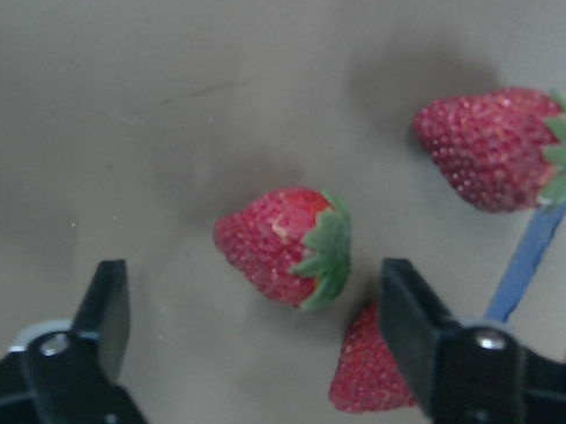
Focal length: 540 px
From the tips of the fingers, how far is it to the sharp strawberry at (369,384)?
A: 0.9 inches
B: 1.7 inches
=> B
